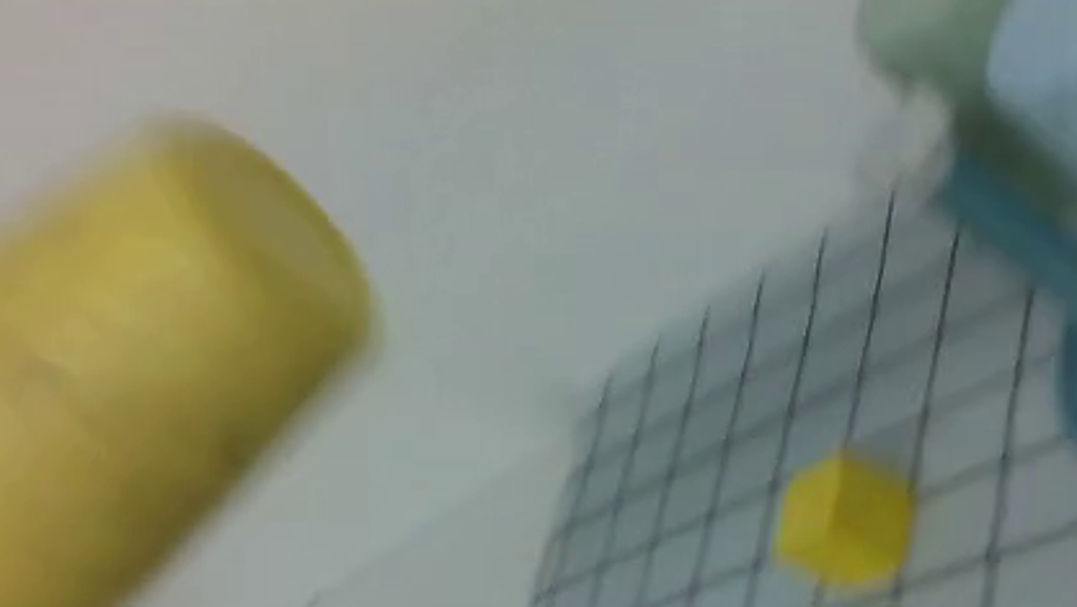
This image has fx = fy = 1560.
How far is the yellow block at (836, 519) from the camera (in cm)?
56.8
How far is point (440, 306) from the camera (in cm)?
84.0
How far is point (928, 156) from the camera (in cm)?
41.1
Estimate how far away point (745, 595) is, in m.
0.62
